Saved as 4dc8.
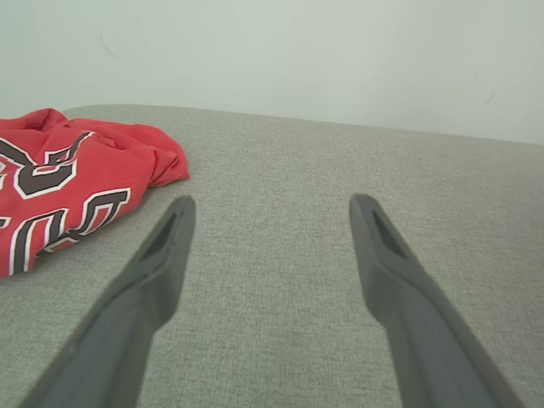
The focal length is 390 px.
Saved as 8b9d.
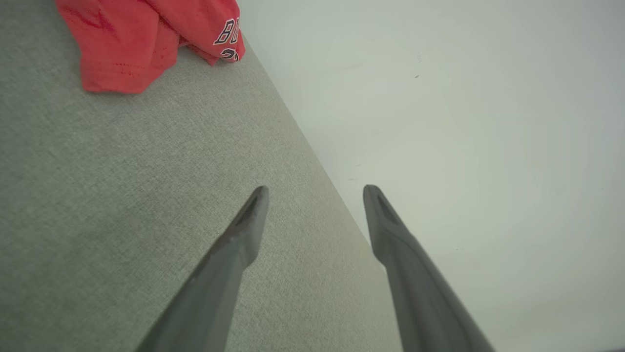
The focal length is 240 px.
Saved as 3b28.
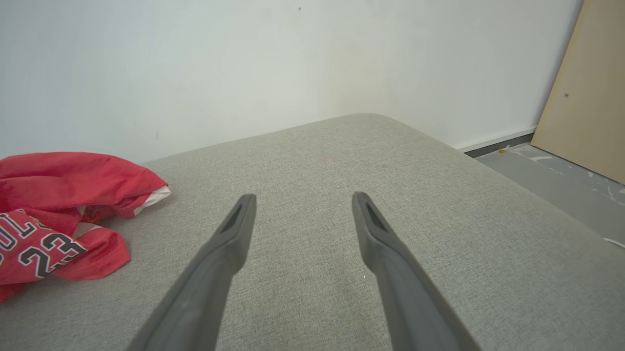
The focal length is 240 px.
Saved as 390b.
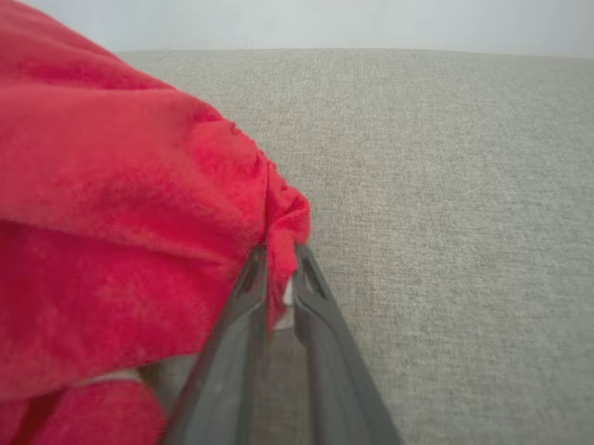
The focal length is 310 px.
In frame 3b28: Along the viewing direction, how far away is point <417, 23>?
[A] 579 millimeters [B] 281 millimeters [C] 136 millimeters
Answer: A
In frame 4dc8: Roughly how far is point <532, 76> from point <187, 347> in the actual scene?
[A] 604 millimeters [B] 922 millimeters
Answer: A
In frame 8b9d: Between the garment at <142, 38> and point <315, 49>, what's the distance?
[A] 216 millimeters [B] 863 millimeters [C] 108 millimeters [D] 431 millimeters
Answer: D
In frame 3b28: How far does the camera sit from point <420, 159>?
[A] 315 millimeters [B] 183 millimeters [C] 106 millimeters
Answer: A
